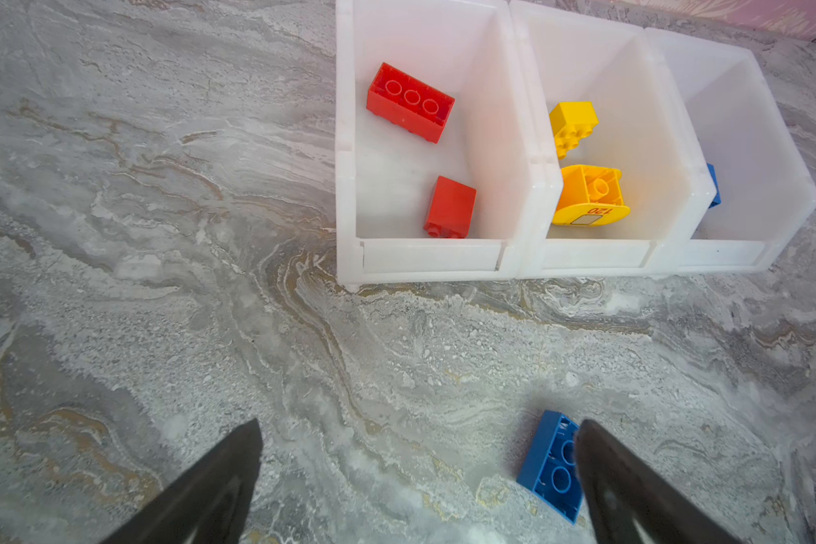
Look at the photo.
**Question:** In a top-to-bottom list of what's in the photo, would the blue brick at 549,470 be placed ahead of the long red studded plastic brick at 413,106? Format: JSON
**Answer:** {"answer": "no"}

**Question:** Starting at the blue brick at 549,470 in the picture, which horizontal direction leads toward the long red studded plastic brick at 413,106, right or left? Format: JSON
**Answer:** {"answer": "left"}

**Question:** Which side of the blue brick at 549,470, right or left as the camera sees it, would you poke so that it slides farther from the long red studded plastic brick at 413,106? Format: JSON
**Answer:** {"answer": "left"}

